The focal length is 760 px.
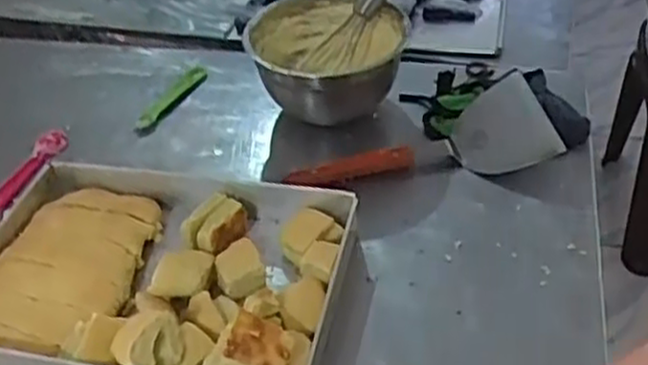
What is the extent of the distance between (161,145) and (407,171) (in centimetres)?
26.0

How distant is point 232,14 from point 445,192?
0.424 meters

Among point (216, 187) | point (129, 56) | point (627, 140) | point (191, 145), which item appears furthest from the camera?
point (627, 140)

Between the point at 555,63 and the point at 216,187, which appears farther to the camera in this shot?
the point at 555,63

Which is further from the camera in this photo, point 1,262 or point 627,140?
point 627,140

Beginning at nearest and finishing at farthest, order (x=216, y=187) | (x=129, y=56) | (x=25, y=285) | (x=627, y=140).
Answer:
1. (x=25, y=285)
2. (x=216, y=187)
3. (x=129, y=56)
4. (x=627, y=140)

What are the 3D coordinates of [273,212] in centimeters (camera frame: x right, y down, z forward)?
(-4.7, 2.7, 70.3)

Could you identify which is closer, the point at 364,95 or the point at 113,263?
the point at 113,263

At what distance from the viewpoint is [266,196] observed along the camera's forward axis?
2.282 feet

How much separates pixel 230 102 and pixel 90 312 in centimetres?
34.8

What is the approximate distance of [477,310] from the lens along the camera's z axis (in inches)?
24.89

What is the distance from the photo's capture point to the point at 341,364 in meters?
0.622

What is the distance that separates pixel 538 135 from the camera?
0.738m

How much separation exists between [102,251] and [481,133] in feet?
1.245

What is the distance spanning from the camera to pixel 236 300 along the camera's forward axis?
0.646 meters

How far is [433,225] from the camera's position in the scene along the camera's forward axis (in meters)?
0.663

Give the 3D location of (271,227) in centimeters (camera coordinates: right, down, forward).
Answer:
(-4.9, 4.2, 71.2)

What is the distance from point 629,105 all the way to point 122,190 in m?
1.316

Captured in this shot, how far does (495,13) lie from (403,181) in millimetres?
370

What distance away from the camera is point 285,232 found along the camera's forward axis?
0.652m

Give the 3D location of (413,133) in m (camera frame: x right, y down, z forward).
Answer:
(0.094, -0.051, 0.792)

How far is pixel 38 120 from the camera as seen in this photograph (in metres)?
0.873

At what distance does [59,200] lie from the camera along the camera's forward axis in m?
0.733
